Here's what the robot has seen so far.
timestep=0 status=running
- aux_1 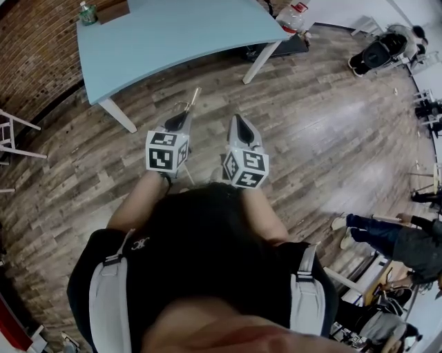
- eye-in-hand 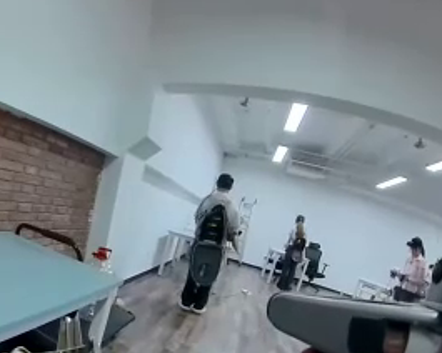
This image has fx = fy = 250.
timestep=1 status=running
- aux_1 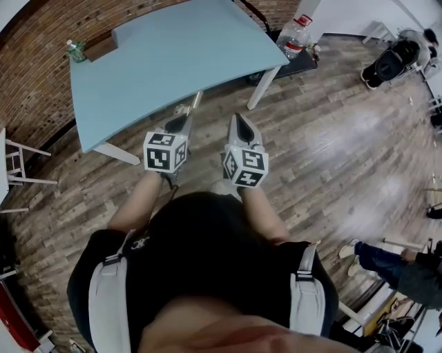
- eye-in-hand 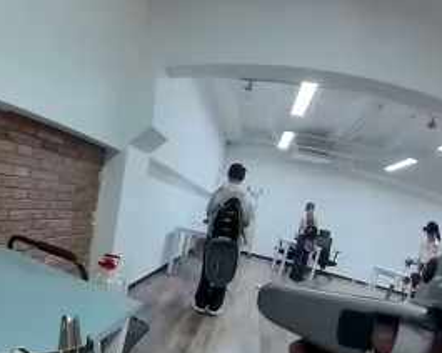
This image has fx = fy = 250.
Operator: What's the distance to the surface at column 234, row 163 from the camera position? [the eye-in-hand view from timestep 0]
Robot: 7.01 meters
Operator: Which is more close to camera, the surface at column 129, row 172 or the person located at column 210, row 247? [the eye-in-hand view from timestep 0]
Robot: the surface at column 129, row 172
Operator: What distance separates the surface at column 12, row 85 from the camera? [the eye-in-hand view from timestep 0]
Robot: 0.87 meters
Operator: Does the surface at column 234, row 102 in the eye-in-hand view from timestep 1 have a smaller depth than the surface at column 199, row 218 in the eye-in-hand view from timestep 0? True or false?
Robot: false
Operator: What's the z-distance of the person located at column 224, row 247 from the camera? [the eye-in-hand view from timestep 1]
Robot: 2.42 meters
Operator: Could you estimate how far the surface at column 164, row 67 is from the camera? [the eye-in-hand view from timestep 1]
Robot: 1.94 meters
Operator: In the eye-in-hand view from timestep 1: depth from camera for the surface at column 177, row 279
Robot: 3.38 meters
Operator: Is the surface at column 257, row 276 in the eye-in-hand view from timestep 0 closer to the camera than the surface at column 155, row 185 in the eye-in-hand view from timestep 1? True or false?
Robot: false
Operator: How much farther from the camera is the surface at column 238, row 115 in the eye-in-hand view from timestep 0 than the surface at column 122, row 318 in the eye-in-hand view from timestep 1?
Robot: 4.67 meters
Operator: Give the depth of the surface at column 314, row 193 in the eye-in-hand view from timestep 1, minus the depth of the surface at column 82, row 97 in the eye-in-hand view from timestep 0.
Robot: 5.24 meters
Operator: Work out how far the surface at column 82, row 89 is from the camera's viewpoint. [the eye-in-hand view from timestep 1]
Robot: 1.25 meters
